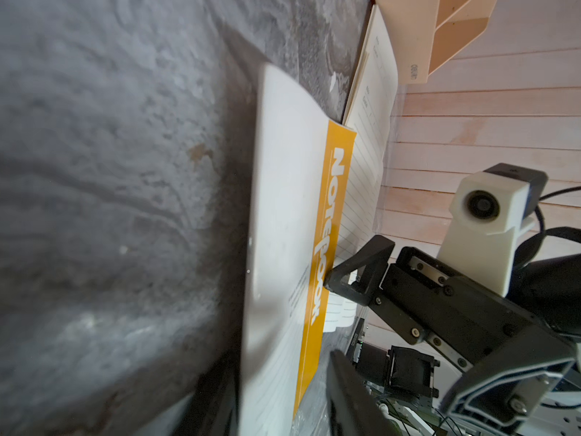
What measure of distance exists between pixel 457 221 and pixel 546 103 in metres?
0.661

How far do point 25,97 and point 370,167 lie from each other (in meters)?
0.256

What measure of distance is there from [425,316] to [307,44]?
0.204 metres

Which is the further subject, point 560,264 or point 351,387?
point 560,264

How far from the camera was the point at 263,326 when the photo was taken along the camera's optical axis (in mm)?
100

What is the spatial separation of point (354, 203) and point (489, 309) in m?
0.119

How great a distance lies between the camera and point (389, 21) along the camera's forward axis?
204 millimetres

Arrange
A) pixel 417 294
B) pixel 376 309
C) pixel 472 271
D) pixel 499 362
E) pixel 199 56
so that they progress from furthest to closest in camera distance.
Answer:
1. pixel 376 309
2. pixel 417 294
3. pixel 472 271
4. pixel 499 362
5. pixel 199 56

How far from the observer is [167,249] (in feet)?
0.197

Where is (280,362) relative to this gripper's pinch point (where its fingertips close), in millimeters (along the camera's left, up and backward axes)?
(2, -17, -30)

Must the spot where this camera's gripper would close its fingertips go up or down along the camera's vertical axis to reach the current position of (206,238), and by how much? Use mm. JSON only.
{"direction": "up", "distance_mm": 46}

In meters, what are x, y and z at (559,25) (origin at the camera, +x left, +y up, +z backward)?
(-0.580, 0.389, -0.558)

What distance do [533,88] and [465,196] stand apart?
0.660 m

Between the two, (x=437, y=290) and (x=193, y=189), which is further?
(x=437, y=290)

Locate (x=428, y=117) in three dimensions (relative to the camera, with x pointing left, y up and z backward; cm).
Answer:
(-36.9, 25.3, -67.3)

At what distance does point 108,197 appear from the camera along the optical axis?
46 millimetres

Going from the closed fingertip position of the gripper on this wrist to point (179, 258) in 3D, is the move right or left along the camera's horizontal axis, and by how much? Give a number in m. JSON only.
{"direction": "left", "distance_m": 0.026}

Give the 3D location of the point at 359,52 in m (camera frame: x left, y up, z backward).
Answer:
(-0.051, 0.115, -0.186)

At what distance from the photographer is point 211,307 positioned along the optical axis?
0.079 m

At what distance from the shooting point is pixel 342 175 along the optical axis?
0.590 ft

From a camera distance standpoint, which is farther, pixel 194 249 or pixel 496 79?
pixel 496 79

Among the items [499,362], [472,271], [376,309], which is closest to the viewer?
[499,362]

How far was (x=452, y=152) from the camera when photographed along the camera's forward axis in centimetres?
66.1

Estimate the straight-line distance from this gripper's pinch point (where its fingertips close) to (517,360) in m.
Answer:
0.134

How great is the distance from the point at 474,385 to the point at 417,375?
1.235 ft

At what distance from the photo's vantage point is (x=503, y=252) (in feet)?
0.543

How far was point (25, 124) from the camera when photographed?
0.035 m
